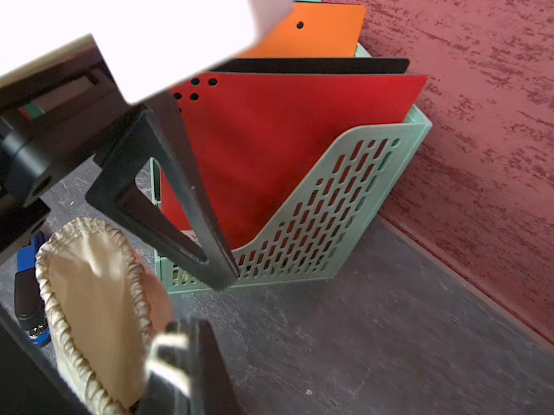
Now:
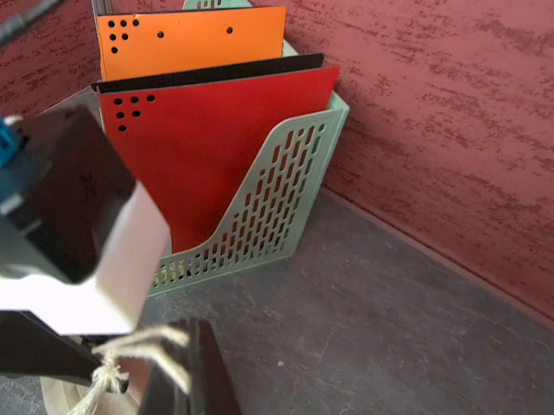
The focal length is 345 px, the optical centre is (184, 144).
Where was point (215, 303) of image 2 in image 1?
[244, 313]
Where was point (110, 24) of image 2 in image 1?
hidden
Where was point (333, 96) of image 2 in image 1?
[413, 110]
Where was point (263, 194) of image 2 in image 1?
[316, 206]
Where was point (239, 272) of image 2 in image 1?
[272, 285]
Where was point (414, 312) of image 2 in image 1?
[469, 367]
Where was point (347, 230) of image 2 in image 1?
[397, 261]
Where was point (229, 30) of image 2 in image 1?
[299, 25]
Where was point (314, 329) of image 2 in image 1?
[350, 362]
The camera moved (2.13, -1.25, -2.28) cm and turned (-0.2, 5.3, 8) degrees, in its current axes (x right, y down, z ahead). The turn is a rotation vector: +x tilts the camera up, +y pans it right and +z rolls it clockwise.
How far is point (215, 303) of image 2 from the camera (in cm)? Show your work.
Same point in image 1: (244, 313)
Lens distortion: small, but non-square pixels can throw off triangulation
Estimated depth ≈ 49.3 cm
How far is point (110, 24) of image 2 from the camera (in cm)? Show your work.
Same point in image 1: hidden, so can't triangulate
Estimated depth ≈ 42.1 cm
